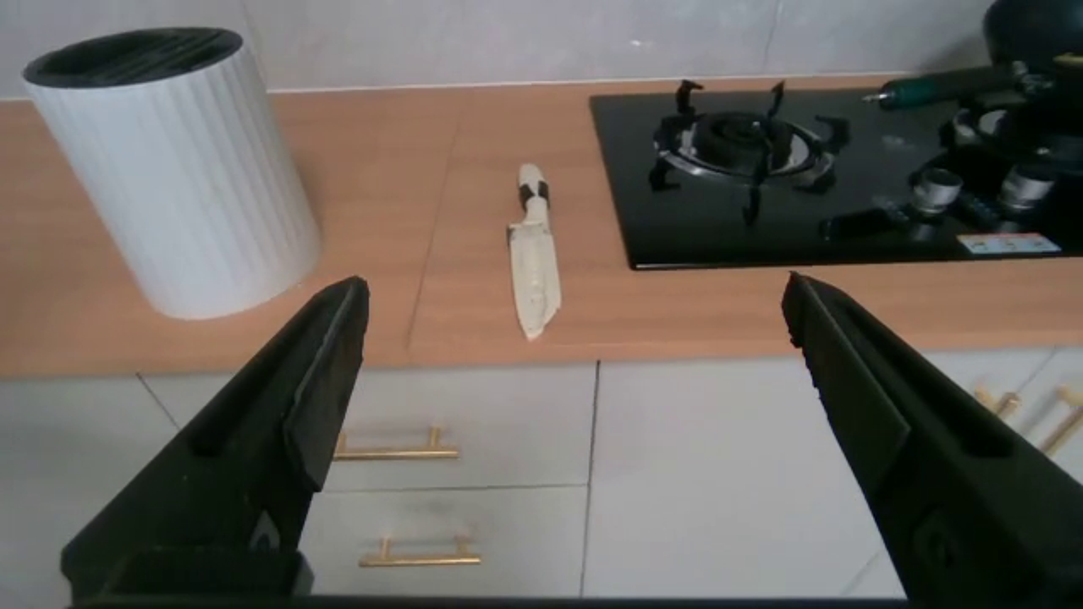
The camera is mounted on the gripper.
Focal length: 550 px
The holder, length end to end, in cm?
About 22.9 centimetres.
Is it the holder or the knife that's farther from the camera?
The knife.
